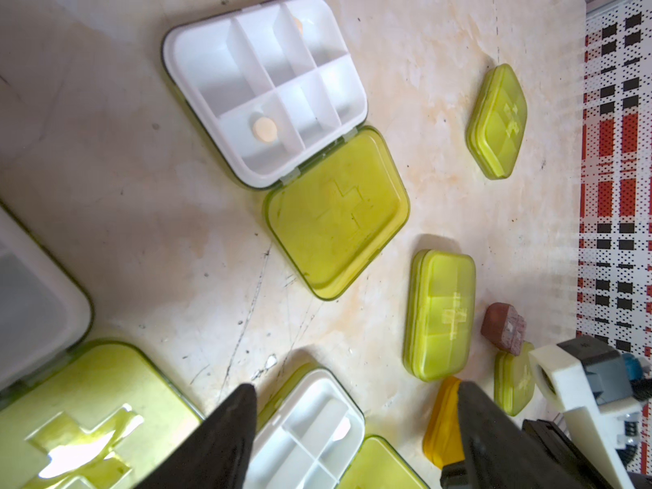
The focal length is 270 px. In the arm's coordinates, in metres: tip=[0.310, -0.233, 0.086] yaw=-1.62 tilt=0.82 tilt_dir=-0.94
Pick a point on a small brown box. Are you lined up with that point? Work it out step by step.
Small brown box: at (504, 325)
Where the gripper would land if it went straight down: (268, 339)
Offset right in the image: about 0.244 m
Offset up in the image: about -0.031 m (measured in the arm's xy plane; from this camera angle, the point appears above the landing spot)
Image right, in the arm's axes = (cos(yaw), sin(yaw)) = (cos(-1.62), sin(-1.62)) = (-0.049, -0.999)
Image up, in the arm's axes = (-sin(yaw), cos(yaw)) = (0.999, -0.049)
Move = offset right * image right + offset up * image up = 0.244 * (-0.049, -0.999) + (-0.031) * (0.999, -0.049) = (-0.043, -0.242) m
New position = tip + move = (0.310, -0.233) + (-0.043, -0.242) = (0.267, -0.475) m
Length of the move = sqrt((-0.043)^2 + (-0.242)^2) = 0.246 m
Lined up (within 0.02 m)? 0.246 >= 0.02, so no
